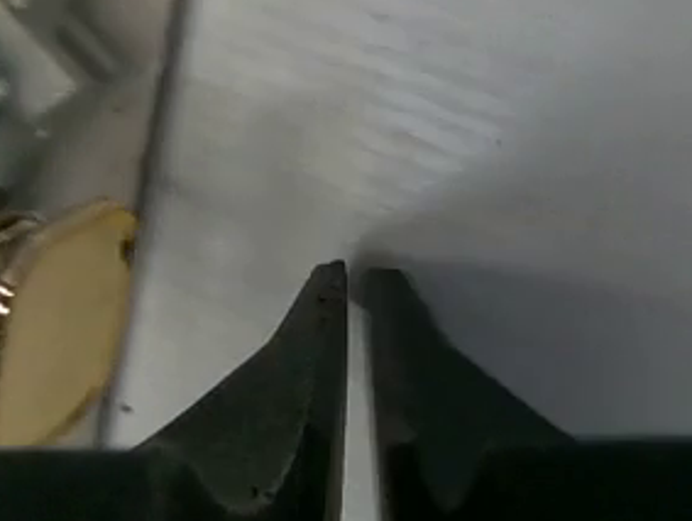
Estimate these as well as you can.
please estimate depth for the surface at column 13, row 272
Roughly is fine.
Somewhere near 13 cm.
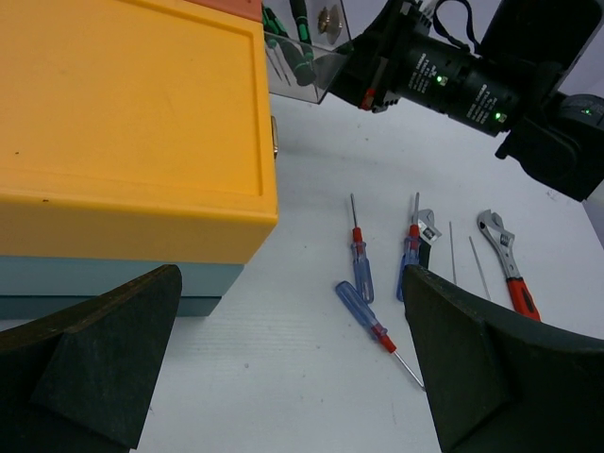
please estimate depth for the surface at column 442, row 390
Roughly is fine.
Somewhere near 11 cm.
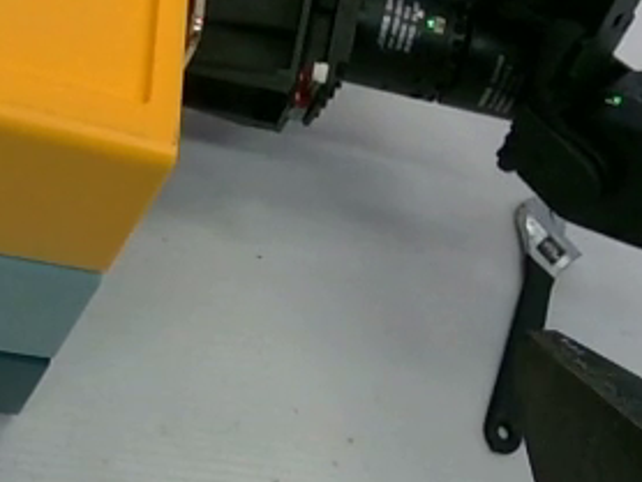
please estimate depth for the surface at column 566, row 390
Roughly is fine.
Somewhere near 13 cm.
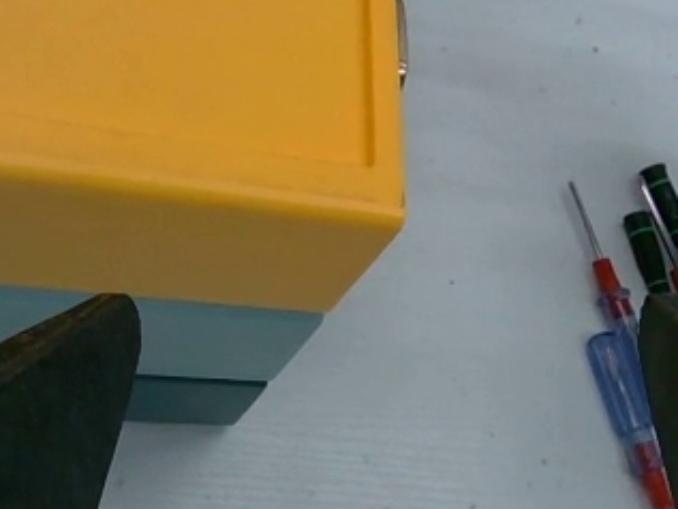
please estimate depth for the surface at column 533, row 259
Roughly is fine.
Somewhere near 50 cm.
